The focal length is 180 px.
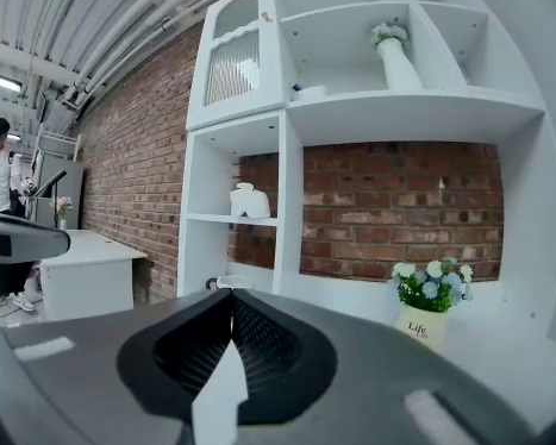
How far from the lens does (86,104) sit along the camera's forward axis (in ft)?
4.79

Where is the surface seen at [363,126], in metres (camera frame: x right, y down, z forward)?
(0.236, -0.242, 0.431)

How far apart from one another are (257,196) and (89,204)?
2112 mm

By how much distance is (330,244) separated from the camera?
63.5 cm

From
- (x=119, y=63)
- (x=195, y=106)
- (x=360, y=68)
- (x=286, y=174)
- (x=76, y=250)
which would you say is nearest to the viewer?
(x=286, y=174)

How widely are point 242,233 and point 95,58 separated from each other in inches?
87.74

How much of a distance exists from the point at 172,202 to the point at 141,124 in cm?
76.7

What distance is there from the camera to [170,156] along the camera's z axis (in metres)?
0.85

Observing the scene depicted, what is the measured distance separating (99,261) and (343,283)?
3.395 feet

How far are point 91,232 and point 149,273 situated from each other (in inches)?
38.40

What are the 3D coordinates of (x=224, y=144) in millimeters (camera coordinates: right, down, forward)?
(-161, -244, 510)

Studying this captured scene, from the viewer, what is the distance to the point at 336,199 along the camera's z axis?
62.6cm

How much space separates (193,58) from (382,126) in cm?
121.2

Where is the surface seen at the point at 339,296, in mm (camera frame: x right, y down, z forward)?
(191, 223, 539)

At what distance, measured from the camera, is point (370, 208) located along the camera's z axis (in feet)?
1.96

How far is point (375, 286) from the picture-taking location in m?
0.52

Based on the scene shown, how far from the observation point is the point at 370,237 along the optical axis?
0.60m

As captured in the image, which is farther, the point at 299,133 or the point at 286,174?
the point at 299,133

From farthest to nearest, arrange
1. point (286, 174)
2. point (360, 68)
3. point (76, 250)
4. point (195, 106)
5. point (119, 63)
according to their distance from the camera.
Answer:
point (119, 63) > point (76, 250) > point (360, 68) > point (195, 106) > point (286, 174)

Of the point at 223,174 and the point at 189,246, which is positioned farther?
the point at 223,174

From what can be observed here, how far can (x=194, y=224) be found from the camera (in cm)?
47.1

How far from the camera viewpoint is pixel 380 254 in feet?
1.94

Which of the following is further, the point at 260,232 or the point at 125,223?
the point at 125,223
